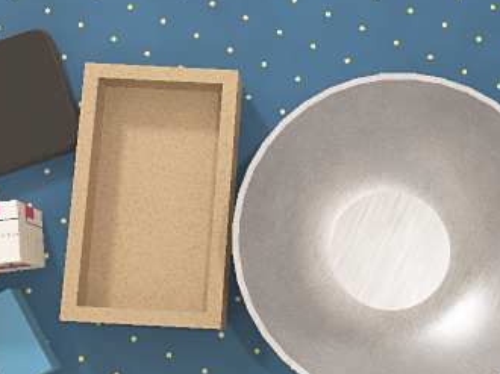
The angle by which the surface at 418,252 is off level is 0 deg.
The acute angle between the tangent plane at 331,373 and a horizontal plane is 68 deg.
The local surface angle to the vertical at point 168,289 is 90 deg.
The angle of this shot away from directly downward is 13 deg.
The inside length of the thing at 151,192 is 124 mm.
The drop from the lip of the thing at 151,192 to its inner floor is 14 mm.
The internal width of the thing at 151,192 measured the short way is 68 mm.
